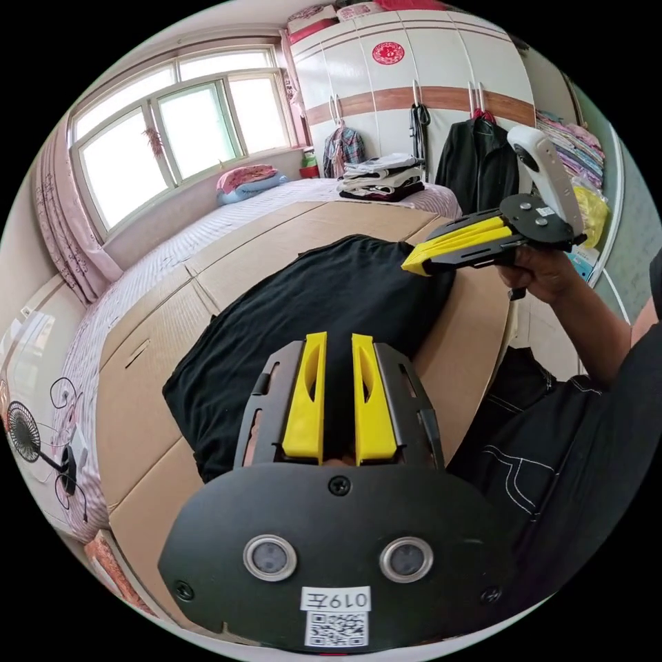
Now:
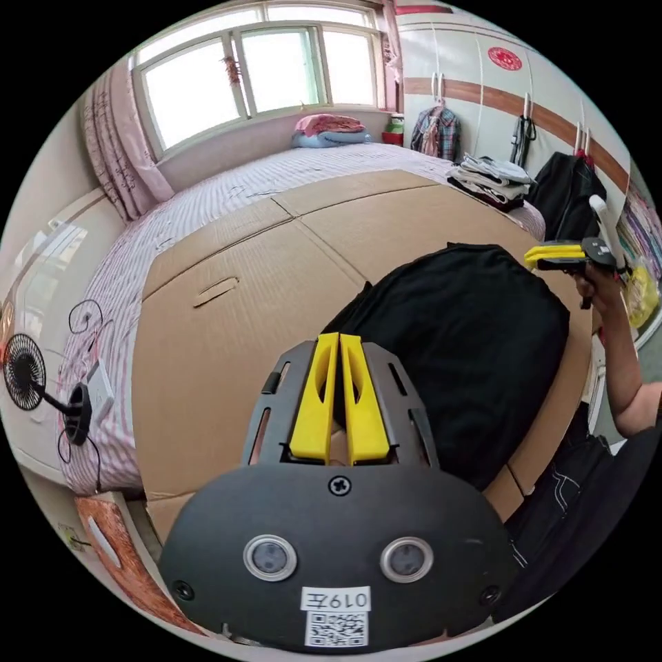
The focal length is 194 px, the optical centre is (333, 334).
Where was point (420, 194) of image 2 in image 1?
[302, 219]
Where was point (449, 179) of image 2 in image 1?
[341, 194]
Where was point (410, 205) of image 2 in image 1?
[287, 232]
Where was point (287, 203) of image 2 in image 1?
[192, 265]
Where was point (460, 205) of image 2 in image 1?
[340, 213]
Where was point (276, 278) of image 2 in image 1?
[169, 332]
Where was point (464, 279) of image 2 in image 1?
[303, 281]
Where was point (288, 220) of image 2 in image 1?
[188, 281]
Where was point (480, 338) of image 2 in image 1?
[305, 329]
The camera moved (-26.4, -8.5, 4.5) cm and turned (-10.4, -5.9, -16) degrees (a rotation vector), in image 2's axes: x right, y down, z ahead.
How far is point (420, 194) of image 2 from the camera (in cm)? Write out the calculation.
Same point in image 1: (302, 219)
Lens distortion: too large to triangulate
Depth by eye ≈ 64.9 cm
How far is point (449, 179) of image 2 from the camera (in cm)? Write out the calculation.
Same point in image 1: (341, 194)
Lens distortion: too large to triangulate
Depth by eye ≈ 80.5 cm
